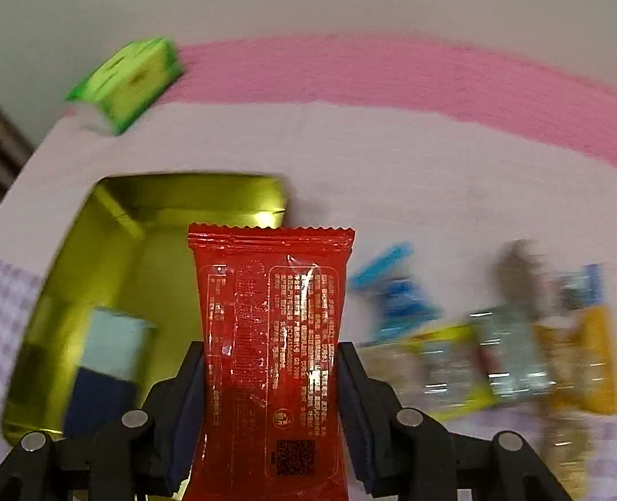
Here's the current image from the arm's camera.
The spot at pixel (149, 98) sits 15.4 in from the camera.
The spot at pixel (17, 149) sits 29.8 in from the camera.
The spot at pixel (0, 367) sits 9.3 in from the camera.
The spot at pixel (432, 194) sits 10.6 in from the camera.
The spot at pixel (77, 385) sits 8.0 in from the camera.
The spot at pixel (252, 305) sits 4.2 in from the camera.
